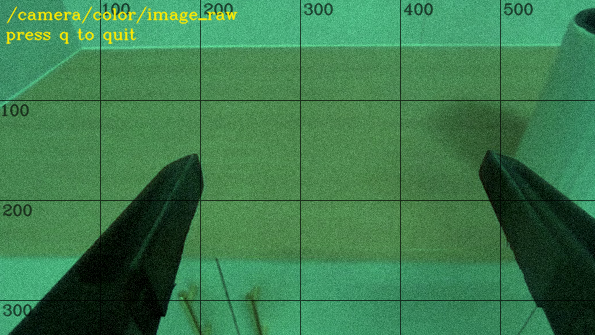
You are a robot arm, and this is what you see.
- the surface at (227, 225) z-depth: 0.43 meters
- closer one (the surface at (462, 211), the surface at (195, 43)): the surface at (462, 211)
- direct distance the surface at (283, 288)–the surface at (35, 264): 0.28 meters
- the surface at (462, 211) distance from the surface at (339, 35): 0.56 meters
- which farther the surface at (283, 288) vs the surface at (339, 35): the surface at (339, 35)
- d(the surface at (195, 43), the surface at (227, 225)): 0.60 meters
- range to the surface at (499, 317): 0.49 meters
